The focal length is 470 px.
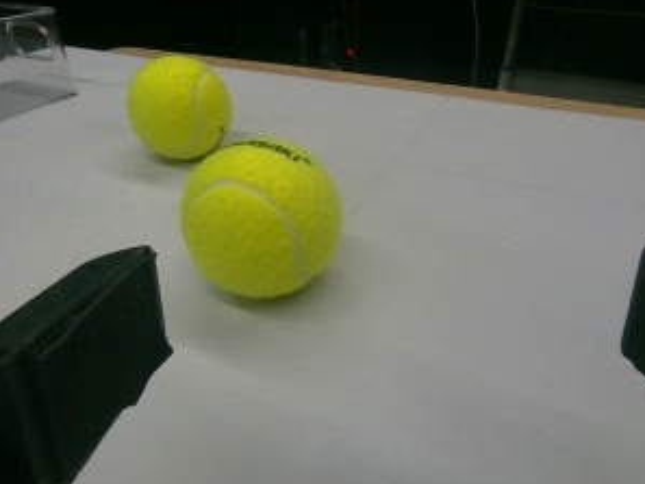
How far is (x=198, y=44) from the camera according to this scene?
1395 mm

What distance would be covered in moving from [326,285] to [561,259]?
117 mm

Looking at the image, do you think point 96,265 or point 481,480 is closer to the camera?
point 96,265

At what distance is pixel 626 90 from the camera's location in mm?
1331

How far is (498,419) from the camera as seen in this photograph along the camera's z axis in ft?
0.511

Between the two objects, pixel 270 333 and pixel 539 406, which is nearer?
pixel 539 406

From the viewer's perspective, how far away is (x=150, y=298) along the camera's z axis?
0.084m

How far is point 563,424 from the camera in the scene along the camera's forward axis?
153 millimetres

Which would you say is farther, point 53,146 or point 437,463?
point 53,146

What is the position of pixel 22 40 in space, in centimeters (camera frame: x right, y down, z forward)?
(-24.5, -16.6, 40.5)

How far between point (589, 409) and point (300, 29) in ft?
5.484

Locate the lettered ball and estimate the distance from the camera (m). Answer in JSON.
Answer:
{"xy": [263, 218], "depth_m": 0.173}

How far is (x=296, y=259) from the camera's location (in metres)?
0.180

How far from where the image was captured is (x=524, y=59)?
4.705ft

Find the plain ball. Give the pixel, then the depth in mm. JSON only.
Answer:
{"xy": [181, 107], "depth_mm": 292}

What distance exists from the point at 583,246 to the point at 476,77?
1.467m

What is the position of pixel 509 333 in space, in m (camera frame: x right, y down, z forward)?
(0.077, 0.037, 0.188)

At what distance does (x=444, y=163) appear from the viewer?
0.315m

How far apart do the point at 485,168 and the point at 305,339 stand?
0.616 ft
